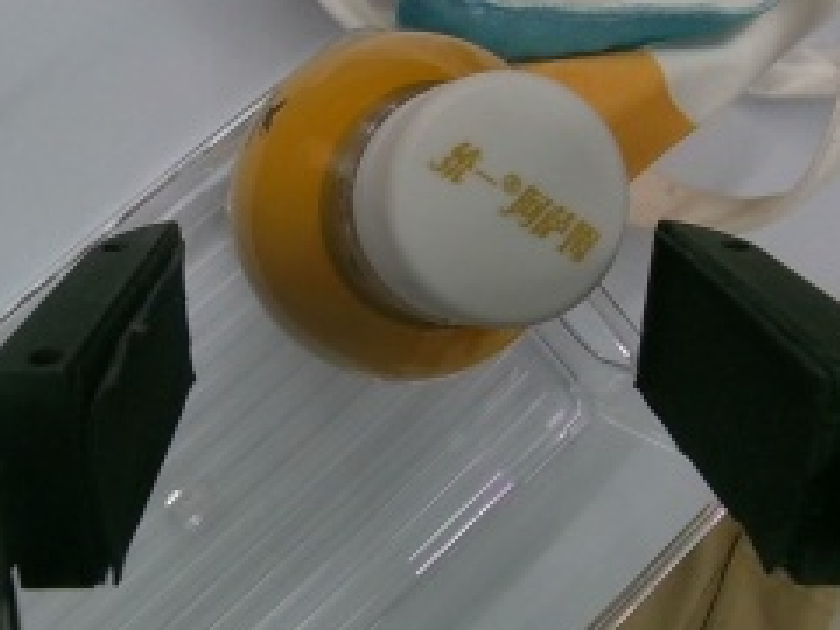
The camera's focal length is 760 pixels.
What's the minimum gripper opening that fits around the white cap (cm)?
3.1
